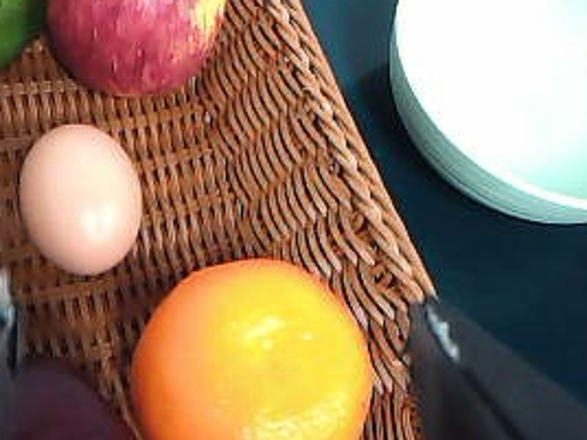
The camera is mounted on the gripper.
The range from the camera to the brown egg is 34.6 centimeters.
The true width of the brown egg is 4.2 centimeters.
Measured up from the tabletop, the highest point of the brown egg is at 5.1 centimeters.
